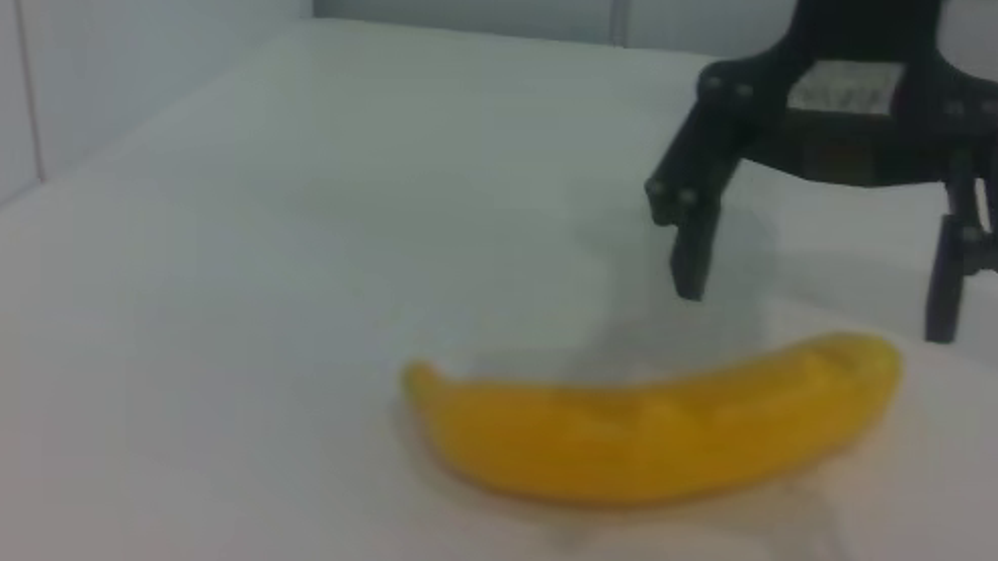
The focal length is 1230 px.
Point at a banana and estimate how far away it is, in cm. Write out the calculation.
Location: (515, 454)
Endpoints: (429, 441), (884, 409)
Span in the image = √((884 - 429)² + (441 - 409)²) = 456 px
Physical span ≈ 16.7 cm
Depth = focal length · physical span / span in the image = 1230 · 16.7 / 456 = 45.0 cm
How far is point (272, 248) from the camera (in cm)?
60.0
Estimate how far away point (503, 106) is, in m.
0.793
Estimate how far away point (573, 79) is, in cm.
84.1
